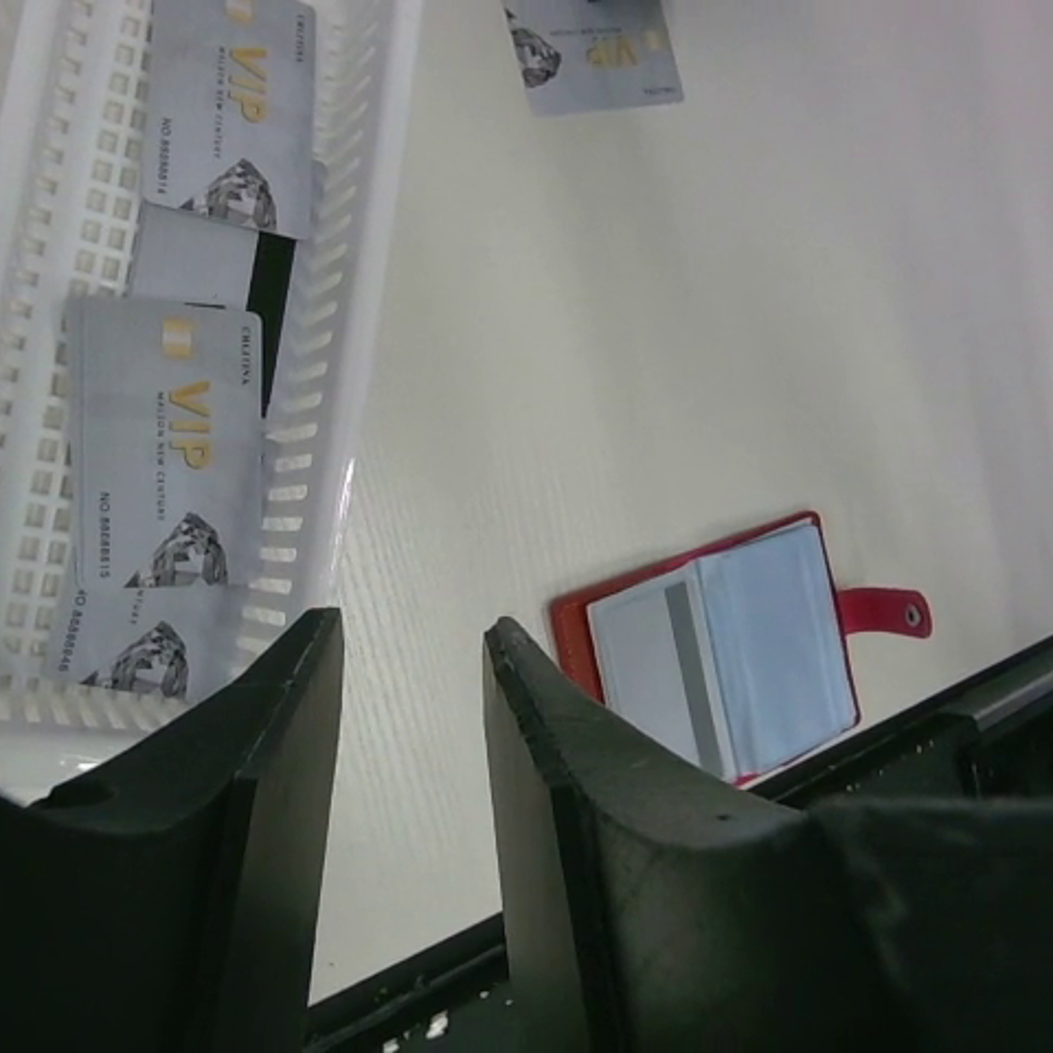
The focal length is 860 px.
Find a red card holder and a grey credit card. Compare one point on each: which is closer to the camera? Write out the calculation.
Red card holder: at (900, 613), depth: about 38.2 cm
Grey credit card: at (227, 154), depth: about 26.8 cm
Comparison: 26.8 < 38.2
Closer to the camera: grey credit card
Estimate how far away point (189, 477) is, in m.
0.261
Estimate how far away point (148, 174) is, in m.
0.256
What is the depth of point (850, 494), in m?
0.412
